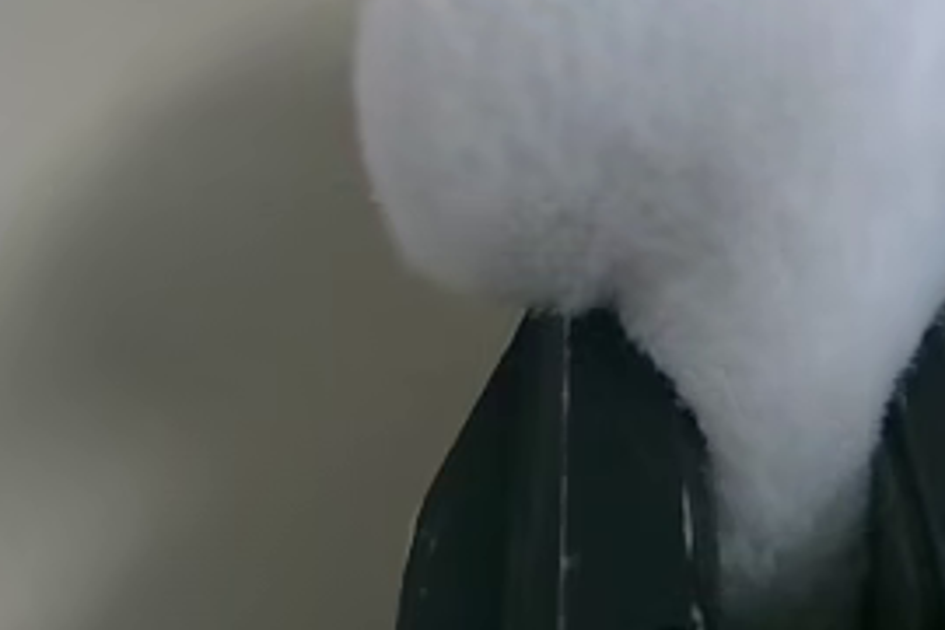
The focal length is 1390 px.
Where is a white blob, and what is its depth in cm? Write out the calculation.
Pixel: (694, 54)
Opposite edges: (360, 121), (943, 298)
Span in the image = sqrt((943 - 360)^2 + (298 - 121)^2) = 609 px
Physical span ≈ 3.2 cm
Depth = focal length * physical span / span in the image = 1390 * 3.2 / 609 = 7.3 cm
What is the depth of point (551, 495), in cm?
6.3
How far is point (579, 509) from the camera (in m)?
0.062
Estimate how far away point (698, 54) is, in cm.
6.6
